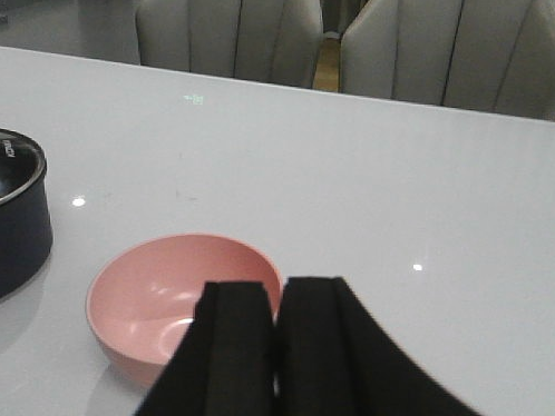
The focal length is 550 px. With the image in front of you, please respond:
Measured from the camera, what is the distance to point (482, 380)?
40.7 cm

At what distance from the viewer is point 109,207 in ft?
1.88

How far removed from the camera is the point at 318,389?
0.263 ft

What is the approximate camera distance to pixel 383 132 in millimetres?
760

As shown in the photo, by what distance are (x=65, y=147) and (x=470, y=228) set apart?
19.30 inches

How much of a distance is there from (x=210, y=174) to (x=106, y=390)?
0.31m

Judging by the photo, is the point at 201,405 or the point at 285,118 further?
the point at 285,118

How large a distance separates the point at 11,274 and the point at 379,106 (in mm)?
581

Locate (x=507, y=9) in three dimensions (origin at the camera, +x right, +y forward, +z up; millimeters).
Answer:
(464, 1106, 402)

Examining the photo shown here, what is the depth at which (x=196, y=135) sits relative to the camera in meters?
0.73

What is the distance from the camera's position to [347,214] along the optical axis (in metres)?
0.58

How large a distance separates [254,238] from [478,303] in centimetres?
20.8

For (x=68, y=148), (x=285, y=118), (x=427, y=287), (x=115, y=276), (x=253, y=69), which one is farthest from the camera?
(x=253, y=69)

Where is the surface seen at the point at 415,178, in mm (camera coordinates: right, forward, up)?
(163, 653, 35)

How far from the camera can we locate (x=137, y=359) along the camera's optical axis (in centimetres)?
33.2

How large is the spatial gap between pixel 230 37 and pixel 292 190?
82.6 centimetres

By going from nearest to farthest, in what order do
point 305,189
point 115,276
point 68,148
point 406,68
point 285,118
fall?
point 115,276
point 305,189
point 68,148
point 285,118
point 406,68

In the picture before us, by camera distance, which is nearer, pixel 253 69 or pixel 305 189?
pixel 305 189

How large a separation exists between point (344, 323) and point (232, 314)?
20 millimetres

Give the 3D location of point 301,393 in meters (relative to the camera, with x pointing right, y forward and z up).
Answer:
(0.003, 0.079, -0.026)

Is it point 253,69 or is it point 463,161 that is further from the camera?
point 253,69

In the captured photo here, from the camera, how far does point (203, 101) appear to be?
2.731 feet

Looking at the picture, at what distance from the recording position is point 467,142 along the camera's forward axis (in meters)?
0.74
